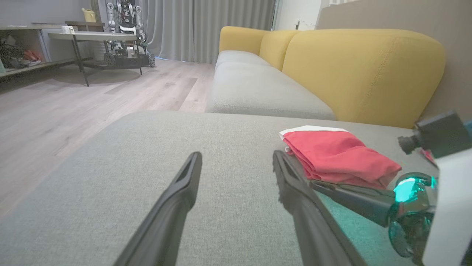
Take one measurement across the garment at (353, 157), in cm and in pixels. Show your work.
Real span ≈ 16.7 cm
Opposite edges: (289, 149), (396, 163)
Span in the image = √((396 - 289)² + (163 - 149)²) = 108 px
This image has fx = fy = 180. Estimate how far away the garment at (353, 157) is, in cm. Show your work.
Distance from the camera = focal length · real span / span in the image = 180 · 16.7 / 108 = 27.8 cm
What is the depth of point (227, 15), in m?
3.262
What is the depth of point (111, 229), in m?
0.211
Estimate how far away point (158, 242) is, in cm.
5.5
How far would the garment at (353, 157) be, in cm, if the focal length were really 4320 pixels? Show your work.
Distance from the camera = focal length · real span / span in the image = 4320 · 16.7 / 108 = 668.0 cm
